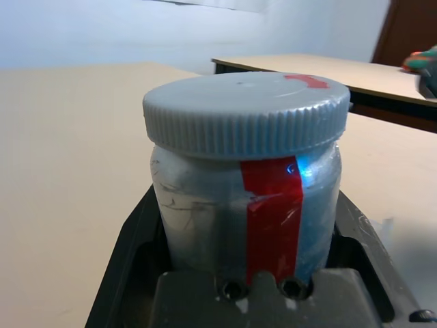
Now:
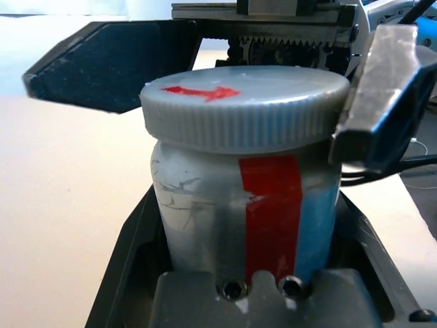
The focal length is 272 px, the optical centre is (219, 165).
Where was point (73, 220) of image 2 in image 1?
hidden
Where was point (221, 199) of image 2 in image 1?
moved
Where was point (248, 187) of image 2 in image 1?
moved
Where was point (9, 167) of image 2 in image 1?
hidden
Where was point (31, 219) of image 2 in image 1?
hidden
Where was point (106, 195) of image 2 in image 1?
hidden
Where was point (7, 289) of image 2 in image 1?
hidden
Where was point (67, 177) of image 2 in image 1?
hidden
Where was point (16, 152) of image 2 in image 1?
hidden
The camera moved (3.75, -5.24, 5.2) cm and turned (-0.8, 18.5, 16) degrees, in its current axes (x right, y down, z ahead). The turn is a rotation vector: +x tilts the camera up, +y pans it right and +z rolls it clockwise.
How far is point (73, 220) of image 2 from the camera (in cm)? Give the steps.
In image 1: hidden, so can't triangulate
Estimated depth ≈ 29.3 cm
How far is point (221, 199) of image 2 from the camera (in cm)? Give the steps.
In image 1: it moved, so can't triangulate
Estimated depth ≈ 6.7 cm
